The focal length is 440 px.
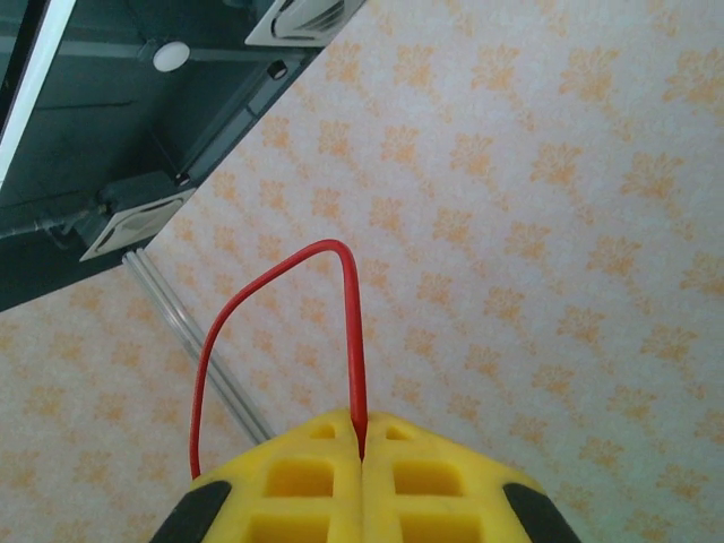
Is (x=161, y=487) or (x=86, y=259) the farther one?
(x=86, y=259)

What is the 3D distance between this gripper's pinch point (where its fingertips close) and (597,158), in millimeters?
476

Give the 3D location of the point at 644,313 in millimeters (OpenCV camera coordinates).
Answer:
(320, 53, 505)

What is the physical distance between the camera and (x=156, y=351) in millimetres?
829

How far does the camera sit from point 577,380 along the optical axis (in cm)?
57.1

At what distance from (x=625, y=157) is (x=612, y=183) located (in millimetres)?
29

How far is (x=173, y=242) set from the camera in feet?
2.703

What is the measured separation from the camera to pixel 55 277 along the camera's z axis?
3.857m

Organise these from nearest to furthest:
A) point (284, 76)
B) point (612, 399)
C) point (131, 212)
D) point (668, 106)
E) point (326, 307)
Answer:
point (668, 106)
point (612, 399)
point (326, 307)
point (284, 76)
point (131, 212)

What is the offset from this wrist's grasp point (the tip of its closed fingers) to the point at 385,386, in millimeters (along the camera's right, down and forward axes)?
(30, 158, 628)

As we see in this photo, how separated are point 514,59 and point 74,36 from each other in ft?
9.484

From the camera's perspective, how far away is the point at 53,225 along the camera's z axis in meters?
3.689

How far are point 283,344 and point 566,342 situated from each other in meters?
0.467

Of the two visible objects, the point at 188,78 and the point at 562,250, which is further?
the point at 188,78

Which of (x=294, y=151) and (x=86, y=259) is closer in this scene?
(x=294, y=151)

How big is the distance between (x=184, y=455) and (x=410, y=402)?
41.6 cm

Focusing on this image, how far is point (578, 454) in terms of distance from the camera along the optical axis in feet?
1.995

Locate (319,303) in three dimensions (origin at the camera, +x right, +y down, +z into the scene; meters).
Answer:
(-0.076, 0.058, 0.721)

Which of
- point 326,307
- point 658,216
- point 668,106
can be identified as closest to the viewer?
point 668,106

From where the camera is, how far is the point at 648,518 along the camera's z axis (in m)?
0.594

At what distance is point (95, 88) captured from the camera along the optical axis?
116.53 inches

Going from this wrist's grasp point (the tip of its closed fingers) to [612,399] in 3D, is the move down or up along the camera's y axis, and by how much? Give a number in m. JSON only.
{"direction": "down", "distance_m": 0.133}

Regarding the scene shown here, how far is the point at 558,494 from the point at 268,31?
2.820 metres

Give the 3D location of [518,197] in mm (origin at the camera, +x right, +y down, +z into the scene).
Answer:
(180, -83, 522)

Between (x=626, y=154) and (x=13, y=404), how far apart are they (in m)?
0.876

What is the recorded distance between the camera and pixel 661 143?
1.444ft

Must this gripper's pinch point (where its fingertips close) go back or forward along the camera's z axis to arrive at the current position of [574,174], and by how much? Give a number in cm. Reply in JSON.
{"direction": "forward", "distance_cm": 39.4}
